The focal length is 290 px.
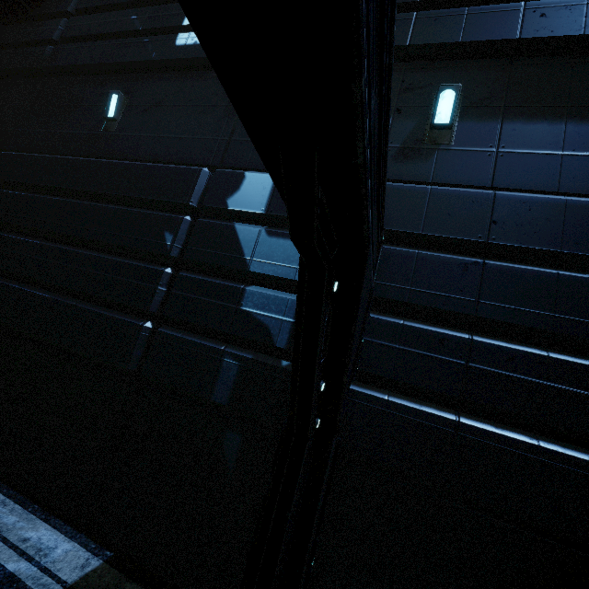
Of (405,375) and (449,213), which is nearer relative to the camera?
(405,375)

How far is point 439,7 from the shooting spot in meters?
4.80

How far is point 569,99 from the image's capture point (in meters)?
4.01

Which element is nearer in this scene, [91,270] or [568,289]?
[568,289]

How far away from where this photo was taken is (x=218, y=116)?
5.64m

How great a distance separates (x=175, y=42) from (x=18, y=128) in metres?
4.62

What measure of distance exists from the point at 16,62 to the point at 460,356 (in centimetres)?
1234

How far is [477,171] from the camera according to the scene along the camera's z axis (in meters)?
4.08

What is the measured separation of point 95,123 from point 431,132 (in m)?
6.98

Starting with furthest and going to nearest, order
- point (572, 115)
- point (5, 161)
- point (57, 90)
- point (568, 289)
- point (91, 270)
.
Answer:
point (57, 90)
point (5, 161)
point (91, 270)
point (572, 115)
point (568, 289)

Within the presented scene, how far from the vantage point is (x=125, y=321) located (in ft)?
15.4

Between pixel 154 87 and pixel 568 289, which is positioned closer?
pixel 568 289

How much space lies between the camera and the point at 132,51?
6.56m

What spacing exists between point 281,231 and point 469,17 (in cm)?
439

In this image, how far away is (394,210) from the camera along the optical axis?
402 centimetres

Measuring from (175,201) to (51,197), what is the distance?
10.1 feet

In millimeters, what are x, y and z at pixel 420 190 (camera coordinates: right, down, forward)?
(1706, -1419, 4000)

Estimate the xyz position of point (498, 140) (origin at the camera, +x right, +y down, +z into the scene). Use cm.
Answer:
(285, -216, 412)

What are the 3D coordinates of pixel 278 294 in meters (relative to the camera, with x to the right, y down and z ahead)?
(-0.23, -0.01, 4.17)

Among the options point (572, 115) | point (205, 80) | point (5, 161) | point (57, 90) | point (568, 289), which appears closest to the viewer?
point (568, 289)

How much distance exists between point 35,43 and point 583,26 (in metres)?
11.9

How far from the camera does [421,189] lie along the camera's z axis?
4.00m

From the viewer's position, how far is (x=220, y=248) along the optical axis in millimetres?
4594
